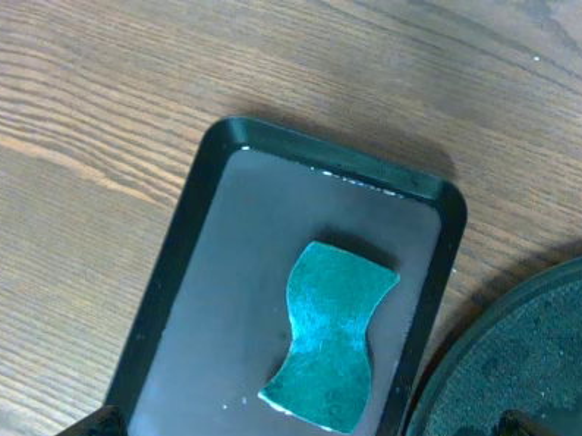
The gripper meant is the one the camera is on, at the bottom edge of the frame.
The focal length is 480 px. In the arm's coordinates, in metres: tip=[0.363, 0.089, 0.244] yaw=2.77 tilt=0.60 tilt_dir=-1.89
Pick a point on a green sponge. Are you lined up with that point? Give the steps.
Green sponge: pixel (317, 389)
Where the gripper would land if it went straight down: (318, 363)
Offset right in the picture ~ -0.001 m
Offset up in the picture ~ -0.017 m
Picture right, in the arm's axes = (cos(yaw), sin(yaw)) = (cos(2.77), sin(2.77)) = (-0.932, 0.363)
Picture up, in the arm's axes = (-sin(yaw), cos(yaw)) = (-0.363, -0.932)
Move = offset right * picture right + offset up * picture up = -0.001 * (-0.932, 0.363) + (-0.017) * (-0.363, -0.932) = (0.007, 0.015) m
New position = tip + move = (0.363, 0.089) + (0.007, 0.015) = (0.370, 0.104) m
Length of the move = sqrt(0.007**2 + 0.015**2) = 0.017 m
Lined up (within 0.02 m)? 0.017 < 0.02, so yes
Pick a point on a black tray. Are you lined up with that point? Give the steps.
Black tray: pixel (282, 191)
Where the gripper would land if it went straight down: (318, 363)
Offset right in the picture ~ -0.029 m
Offset up in the picture ~ 0.126 m
Picture right, in the arm's axes = (cos(yaw), sin(yaw)) = (cos(2.77), sin(2.77)) = (-0.932, 0.363)
Picture up, in the arm's axes = (-sin(yaw), cos(yaw)) = (-0.363, -0.932)
Move = offset right * picture right + offset up * picture up = -0.029 * (-0.932, 0.363) + 0.126 * (-0.363, -0.932) = (-0.019, -0.128) m
New position = tip + move = (0.363, 0.089) + (-0.019, -0.128) = (0.344, -0.039) m
Length of the move = sqrt((-0.019)**2 + (-0.128)**2) = 0.129 m
Lined up (within 0.02 m)? 0.129 >= 0.02, so no
